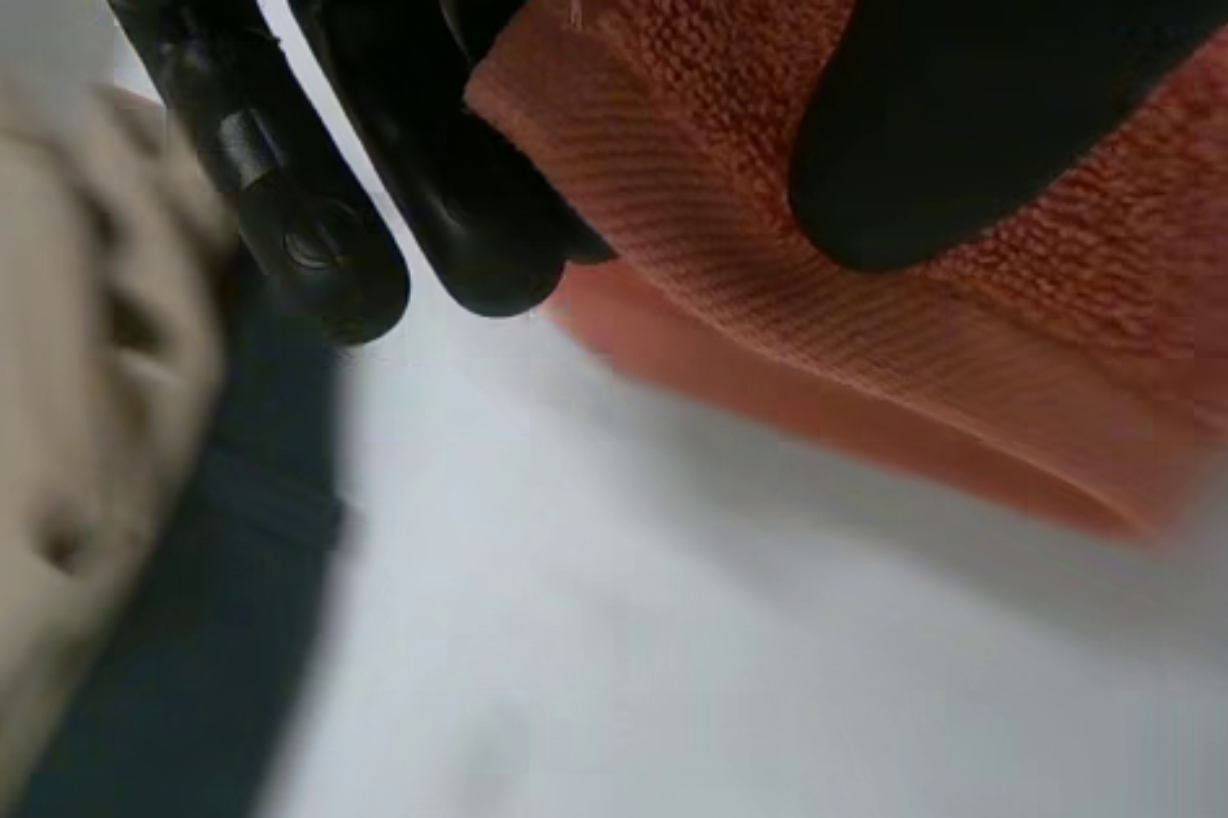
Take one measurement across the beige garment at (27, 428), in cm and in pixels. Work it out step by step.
Actual size ≈ 18.6 cm
Edges: (4, 810), (46, 134)
Apparent size = sqrt((46 - 4)^2 + (810 - 134)^2) = 677 px
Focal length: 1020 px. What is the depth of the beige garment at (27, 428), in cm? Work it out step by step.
Distance from the camera = focal length * actual size / apparent size = 1020 * 18.6 / 677 = 28.0 cm
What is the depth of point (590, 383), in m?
0.238
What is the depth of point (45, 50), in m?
0.637
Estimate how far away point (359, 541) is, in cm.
27.4
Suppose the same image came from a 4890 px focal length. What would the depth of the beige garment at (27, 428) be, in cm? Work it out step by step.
Distance from the camera = focal length * actual size / apparent size = 4890 * 18.6 / 677 = 134.3 cm
